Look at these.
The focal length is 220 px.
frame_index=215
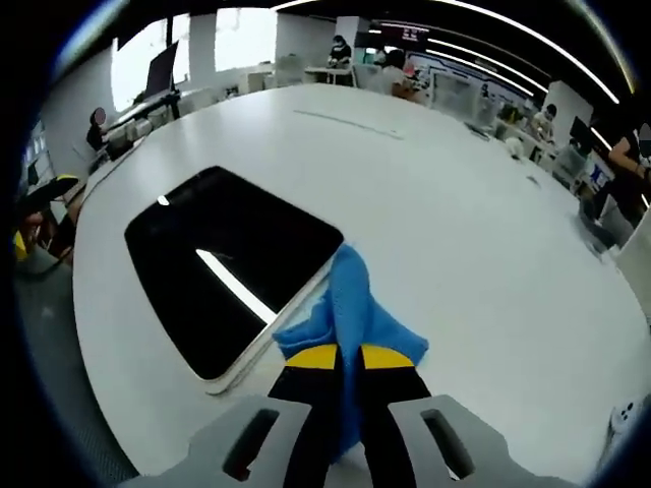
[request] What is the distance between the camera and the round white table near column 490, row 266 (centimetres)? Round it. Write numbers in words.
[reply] eighteen centimetres
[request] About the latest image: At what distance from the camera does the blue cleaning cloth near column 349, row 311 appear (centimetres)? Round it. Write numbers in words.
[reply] eleven centimetres
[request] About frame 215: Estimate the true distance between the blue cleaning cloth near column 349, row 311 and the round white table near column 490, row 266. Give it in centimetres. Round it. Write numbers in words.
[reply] sixteen centimetres
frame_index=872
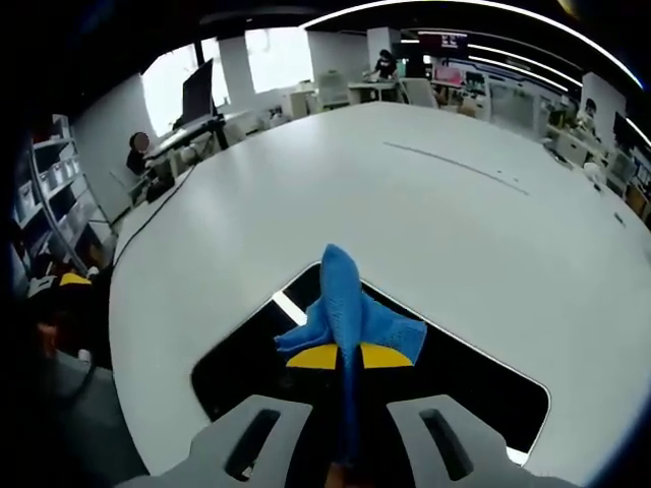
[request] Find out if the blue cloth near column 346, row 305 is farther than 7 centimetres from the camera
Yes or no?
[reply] yes
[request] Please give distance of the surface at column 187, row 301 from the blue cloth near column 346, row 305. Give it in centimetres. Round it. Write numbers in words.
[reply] sixteen centimetres
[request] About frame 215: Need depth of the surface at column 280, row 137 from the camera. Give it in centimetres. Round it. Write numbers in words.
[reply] thirty-two centimetres
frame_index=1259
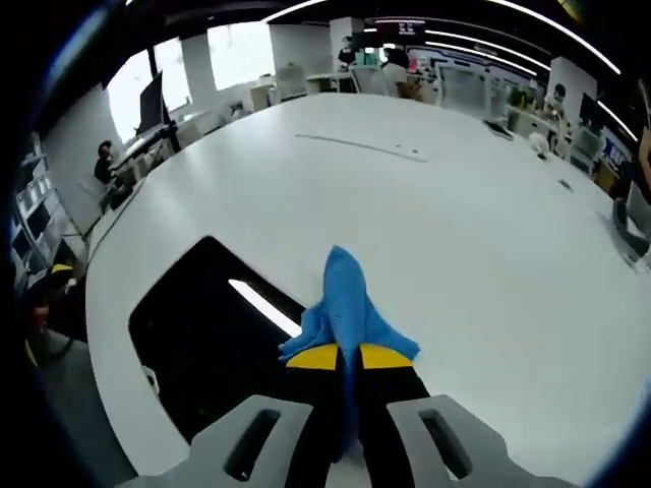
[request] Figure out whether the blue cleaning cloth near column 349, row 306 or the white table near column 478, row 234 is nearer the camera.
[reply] the blue cleaning cloth
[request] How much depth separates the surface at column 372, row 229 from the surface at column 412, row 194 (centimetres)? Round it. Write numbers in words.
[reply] four centimetres
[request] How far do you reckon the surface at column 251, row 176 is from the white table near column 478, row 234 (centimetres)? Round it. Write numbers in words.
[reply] thirty-three centimetres
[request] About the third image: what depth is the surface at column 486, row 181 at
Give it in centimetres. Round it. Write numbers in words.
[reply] twenty-eight centimetres
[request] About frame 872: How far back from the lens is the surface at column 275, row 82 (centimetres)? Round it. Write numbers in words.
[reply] three hundred seventy-one centimetres
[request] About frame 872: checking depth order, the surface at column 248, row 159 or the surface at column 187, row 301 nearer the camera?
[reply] the surface at column 187, row 301
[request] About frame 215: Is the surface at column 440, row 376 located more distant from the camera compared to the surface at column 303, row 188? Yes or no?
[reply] no
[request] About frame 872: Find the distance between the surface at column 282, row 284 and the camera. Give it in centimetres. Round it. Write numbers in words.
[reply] seventeen centimetres
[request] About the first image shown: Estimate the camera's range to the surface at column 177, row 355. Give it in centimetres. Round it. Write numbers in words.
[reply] ten centimetres
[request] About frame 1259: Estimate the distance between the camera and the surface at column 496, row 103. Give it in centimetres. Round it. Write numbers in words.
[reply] one hundred five centimetres
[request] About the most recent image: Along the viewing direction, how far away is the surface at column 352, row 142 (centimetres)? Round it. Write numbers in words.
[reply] thirty-seven centimetres
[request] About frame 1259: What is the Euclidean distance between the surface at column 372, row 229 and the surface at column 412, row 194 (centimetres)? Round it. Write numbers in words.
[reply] eight centimetres
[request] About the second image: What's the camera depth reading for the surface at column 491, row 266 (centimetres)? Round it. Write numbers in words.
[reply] sixteen centimetres
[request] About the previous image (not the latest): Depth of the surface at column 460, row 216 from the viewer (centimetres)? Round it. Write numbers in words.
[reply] twenty-one centimetres
